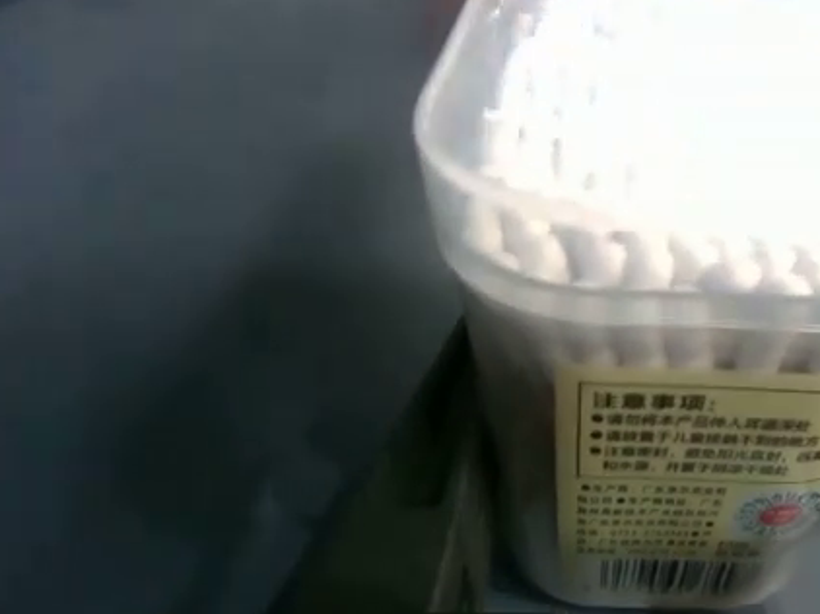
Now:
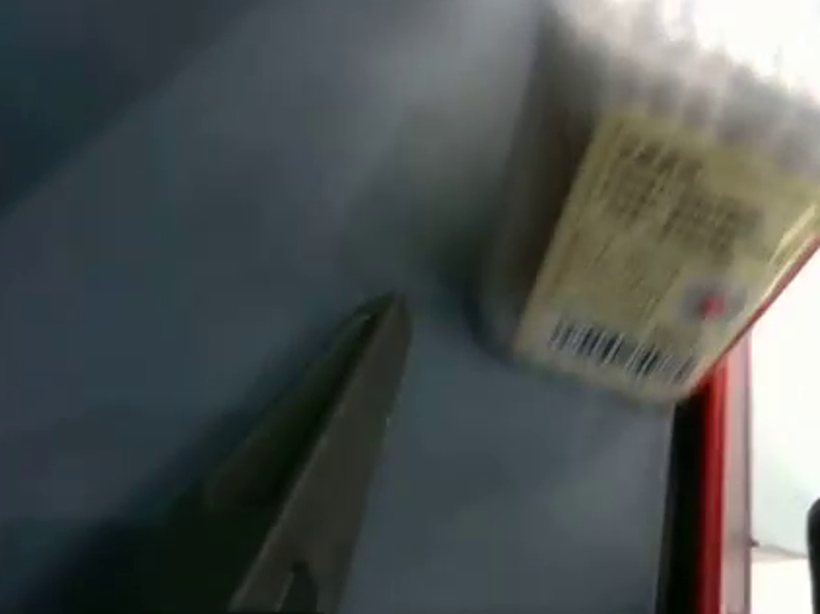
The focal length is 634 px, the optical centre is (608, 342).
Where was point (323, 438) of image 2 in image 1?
on the gripper
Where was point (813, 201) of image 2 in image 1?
moved
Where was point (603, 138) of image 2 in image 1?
moved
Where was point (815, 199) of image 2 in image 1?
moved
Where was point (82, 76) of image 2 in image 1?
[224, 368]
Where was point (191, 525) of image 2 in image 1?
on the gripper
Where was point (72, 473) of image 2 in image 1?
out of view
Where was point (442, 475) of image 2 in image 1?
out of view
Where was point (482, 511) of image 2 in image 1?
out of view
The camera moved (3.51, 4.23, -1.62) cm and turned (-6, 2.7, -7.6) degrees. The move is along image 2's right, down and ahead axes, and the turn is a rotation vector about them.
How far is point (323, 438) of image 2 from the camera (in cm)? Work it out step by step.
Same point in image 1: it moves with the camera, so can't triangulate
Depth: about 8.6 cm
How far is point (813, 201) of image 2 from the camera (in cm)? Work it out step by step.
Same point in image 1: it moved, so can't triangulate
Depth: about 10.5 cm
